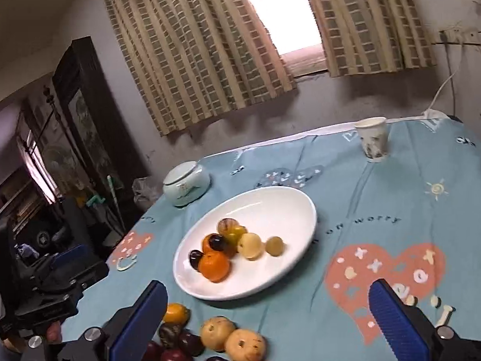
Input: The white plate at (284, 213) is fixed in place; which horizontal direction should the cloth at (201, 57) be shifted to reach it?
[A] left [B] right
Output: B
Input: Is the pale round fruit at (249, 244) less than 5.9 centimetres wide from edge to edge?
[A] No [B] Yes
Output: B
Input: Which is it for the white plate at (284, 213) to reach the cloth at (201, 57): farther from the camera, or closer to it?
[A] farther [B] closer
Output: A
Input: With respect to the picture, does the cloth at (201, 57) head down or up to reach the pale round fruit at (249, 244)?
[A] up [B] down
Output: B
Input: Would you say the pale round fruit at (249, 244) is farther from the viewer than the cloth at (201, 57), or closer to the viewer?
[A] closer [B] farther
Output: A
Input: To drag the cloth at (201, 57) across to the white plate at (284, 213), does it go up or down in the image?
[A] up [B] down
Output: B
